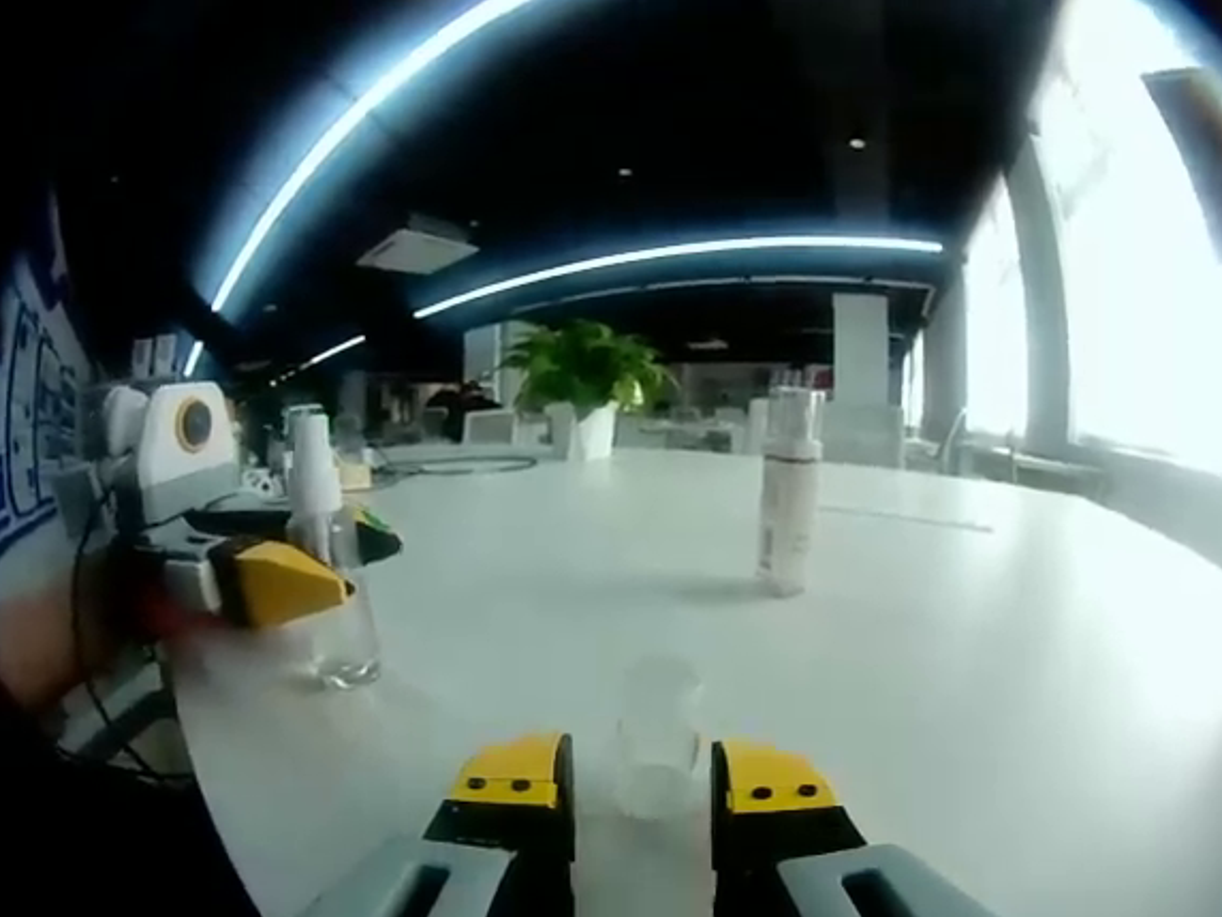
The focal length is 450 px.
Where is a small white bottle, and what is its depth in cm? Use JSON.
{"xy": [793, 452], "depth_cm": 25.1}
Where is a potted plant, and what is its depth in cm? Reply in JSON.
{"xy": [584, 370], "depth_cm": 88.5}
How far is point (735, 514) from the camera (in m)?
0.485
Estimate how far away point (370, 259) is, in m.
2.992
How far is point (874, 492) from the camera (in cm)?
66.0
